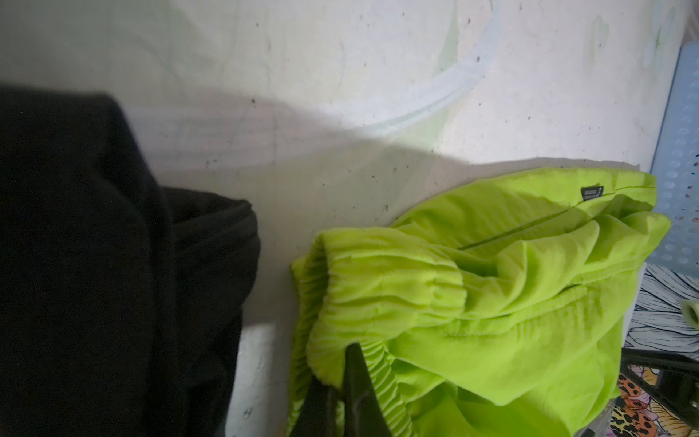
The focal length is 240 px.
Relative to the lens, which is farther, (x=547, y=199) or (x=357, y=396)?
(x=547, y=199)

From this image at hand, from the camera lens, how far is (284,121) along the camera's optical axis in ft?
0.30

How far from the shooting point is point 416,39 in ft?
0.38

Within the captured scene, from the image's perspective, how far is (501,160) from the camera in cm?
16.9

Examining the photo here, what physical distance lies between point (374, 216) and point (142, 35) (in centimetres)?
10.1

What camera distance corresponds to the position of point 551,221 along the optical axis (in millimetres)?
195

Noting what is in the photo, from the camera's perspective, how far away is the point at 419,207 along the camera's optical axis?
13.4 cm

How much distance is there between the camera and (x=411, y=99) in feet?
0.40

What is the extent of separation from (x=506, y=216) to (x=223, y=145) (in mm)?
177

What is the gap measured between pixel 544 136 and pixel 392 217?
16.4 cm

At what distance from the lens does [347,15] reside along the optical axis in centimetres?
9.7

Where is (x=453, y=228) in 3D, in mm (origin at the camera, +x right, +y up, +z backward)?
(67, -10, -145)

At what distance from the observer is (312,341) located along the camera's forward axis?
0.08 meters

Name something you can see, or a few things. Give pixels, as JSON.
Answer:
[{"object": "light-blue perforated basket", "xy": [681, 151]}, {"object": "black T-shirt", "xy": [95, 265]}, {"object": "shorts", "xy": [492, 283]}]

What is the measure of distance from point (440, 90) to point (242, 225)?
0.12 m

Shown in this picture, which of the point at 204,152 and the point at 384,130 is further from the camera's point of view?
the point at 384,130

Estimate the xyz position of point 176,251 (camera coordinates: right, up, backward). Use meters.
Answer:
(-0.043, -0.010, -0.064)

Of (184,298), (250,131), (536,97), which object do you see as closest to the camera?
(184,298)
